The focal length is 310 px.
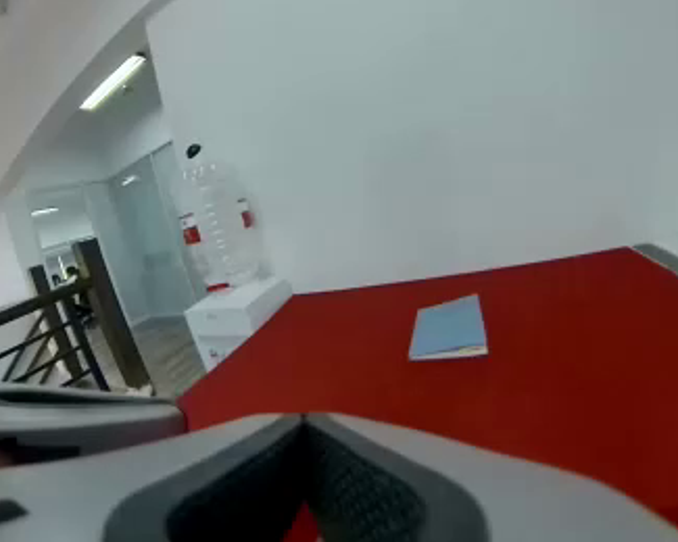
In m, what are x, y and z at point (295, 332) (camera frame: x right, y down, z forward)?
(-0.123, 0.176, 0.882)

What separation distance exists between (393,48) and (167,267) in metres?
4.117

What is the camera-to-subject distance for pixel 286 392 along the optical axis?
1.988 feet

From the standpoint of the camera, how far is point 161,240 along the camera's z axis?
3911mm

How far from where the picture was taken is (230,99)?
42.10 inches

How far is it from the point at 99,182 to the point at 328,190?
4.717m

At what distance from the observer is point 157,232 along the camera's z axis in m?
3.899

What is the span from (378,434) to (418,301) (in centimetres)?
83.1

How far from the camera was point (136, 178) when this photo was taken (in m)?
3.775

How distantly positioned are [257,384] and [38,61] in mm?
2622

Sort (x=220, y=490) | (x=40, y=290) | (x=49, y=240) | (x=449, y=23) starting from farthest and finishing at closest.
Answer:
1. (x=49, y=240)
2. (x=40, y=290)
3. (x=449, y=23)
4. (x=220, y=490)

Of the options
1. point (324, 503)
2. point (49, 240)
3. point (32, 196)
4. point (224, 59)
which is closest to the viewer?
point (324, 503)

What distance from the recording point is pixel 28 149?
1.723m

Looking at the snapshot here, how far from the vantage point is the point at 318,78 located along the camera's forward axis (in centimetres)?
95.5

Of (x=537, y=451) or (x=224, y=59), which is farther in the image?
(x=224, y=59)

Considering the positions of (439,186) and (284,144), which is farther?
(284,144)

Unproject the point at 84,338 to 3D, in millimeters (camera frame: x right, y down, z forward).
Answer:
(-1709, 483, 1713)

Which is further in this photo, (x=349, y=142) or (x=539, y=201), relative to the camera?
(x=349, y=142)

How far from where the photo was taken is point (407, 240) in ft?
3.384

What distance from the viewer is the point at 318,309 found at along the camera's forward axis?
40.00 inches

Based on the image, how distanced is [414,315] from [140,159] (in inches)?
170.94

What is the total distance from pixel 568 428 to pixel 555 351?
0.190m

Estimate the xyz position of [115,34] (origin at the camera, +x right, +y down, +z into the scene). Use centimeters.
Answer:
(-107.5, -118.7, 109.2)
